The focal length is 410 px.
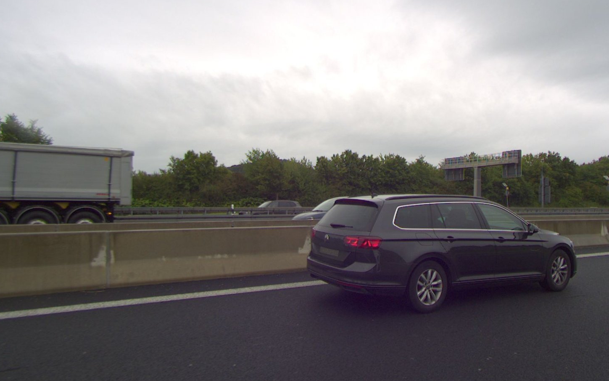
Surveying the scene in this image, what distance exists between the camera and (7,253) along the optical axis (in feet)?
19.5

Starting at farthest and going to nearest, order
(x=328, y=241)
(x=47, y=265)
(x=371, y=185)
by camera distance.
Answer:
(x=371, y=185) → (x=47, y=265) → (x=328, y=241)

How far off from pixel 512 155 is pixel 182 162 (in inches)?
2009

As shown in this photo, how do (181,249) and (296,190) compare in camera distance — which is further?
(296,190)

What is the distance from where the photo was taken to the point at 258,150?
7832 centimetres

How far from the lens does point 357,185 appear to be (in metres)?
78.4

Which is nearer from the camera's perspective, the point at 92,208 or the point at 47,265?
the point at 47,265

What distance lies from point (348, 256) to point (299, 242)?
600mm

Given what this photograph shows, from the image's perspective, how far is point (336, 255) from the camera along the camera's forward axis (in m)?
4.60

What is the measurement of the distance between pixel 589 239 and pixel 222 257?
1137 centimetres

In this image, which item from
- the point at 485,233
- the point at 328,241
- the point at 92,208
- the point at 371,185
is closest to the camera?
the point at 328,241

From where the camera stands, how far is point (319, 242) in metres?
4.57

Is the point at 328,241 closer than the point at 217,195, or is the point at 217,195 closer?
the point at 328,241

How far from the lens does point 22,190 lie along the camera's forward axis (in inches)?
531

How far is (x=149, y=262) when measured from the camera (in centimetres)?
670

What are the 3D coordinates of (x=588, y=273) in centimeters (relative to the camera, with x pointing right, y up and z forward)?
(539, -151, 755)

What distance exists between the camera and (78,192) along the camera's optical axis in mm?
14147

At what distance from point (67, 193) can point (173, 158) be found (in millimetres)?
3520

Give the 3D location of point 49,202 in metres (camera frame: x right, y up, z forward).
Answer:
(-8.40, -0.39, 14.20)

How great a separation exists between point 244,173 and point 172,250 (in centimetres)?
6978

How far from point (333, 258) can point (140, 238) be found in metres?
3.58

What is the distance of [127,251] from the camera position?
660 cm

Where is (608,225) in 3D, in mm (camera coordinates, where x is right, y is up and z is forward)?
(10033, -1092, 13065)
